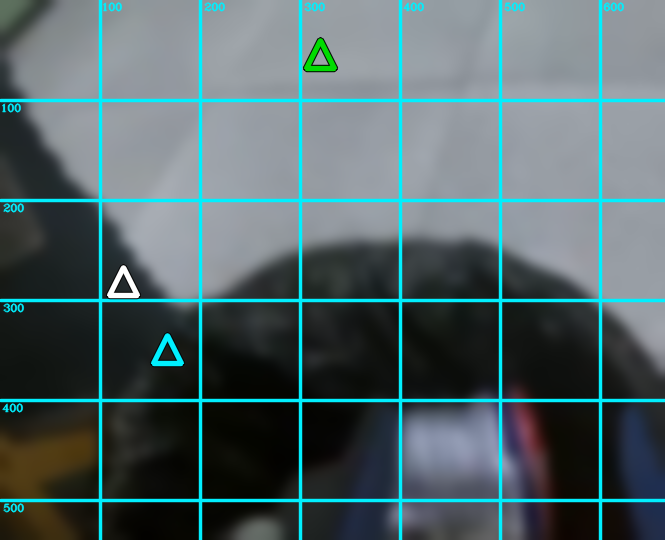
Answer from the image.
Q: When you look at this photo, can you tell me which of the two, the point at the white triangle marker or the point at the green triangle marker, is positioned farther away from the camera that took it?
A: The point at the green triangle marker
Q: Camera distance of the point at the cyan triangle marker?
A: Approx. 39.9 cm
